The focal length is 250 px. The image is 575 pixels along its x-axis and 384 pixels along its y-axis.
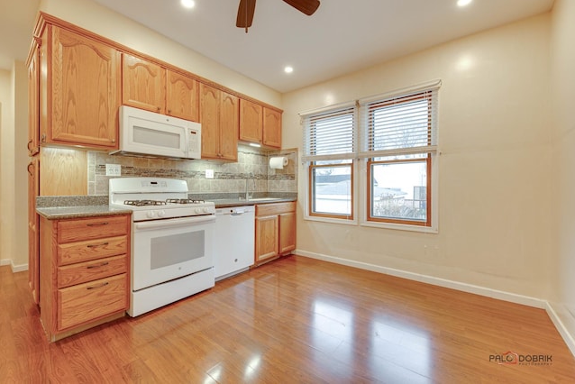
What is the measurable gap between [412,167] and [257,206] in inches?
79.0

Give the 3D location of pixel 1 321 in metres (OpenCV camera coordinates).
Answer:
(-2.30, 1.04, 1.97)

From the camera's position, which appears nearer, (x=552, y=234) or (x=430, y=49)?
(x=552, y=234)

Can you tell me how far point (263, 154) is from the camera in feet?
14.2

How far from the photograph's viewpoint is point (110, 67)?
7.26ft

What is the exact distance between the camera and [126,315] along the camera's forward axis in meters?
2.09

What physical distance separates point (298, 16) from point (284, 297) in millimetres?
2719

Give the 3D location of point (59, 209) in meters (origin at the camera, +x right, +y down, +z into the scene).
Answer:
(-1.88, 0.14, 2.02)

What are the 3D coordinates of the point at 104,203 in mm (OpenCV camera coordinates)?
(-1809, 111, 2430)

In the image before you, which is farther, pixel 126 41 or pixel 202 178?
pixel 202 178

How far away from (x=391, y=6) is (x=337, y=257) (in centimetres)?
295

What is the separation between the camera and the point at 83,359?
5.15 feet

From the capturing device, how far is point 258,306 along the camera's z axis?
229 centimetres

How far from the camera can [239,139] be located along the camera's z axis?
135 inches

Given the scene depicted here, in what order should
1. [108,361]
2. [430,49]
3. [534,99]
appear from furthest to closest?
[430,49], [534,99], [108,361]

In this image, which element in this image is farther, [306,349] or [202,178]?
[202,178]

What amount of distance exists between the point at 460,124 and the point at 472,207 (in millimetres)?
882

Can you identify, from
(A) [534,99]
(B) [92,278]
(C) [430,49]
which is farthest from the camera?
(C) [430,49]

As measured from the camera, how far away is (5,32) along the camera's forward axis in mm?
2515

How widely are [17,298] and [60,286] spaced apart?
50.8 inches

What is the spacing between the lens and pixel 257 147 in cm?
404

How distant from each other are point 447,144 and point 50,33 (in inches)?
148

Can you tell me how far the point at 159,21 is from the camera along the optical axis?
2391mm
